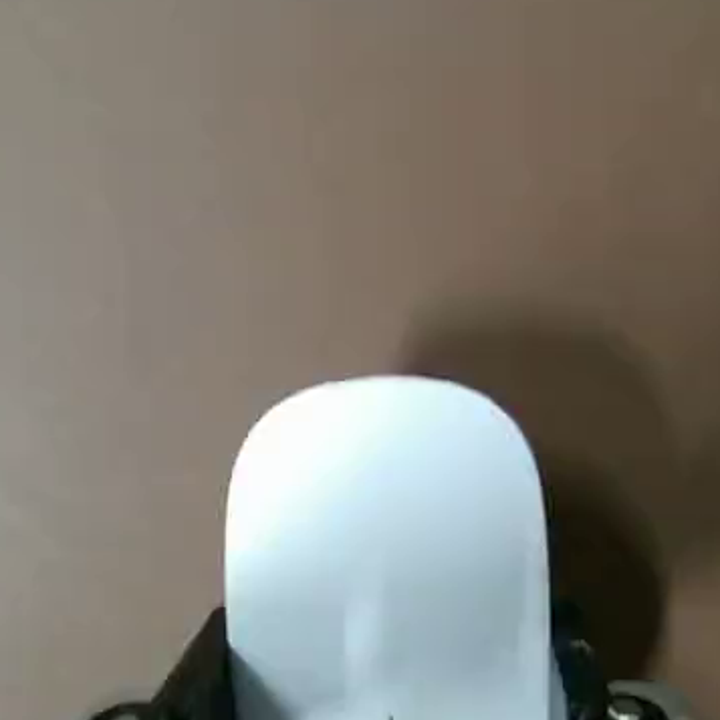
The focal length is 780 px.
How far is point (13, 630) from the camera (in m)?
0.180
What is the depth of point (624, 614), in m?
0.182
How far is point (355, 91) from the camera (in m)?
0.165
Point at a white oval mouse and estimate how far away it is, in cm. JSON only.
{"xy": [390, 563], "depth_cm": 14.0}
